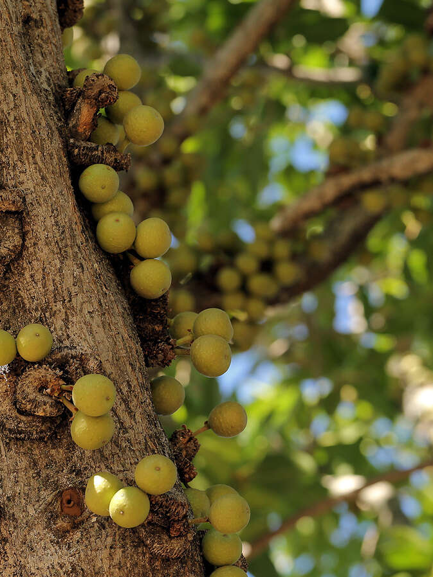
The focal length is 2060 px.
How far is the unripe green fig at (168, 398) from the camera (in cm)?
138.6
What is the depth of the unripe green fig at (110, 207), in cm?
139.9
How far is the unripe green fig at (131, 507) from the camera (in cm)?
127.9
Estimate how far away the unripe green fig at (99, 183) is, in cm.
138.7
